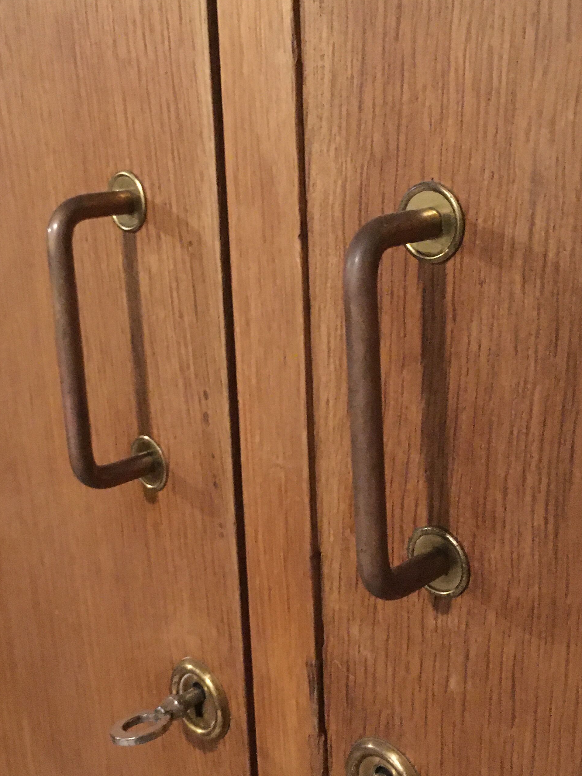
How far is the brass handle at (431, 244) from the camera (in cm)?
27.5
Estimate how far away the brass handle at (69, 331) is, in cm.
36.5
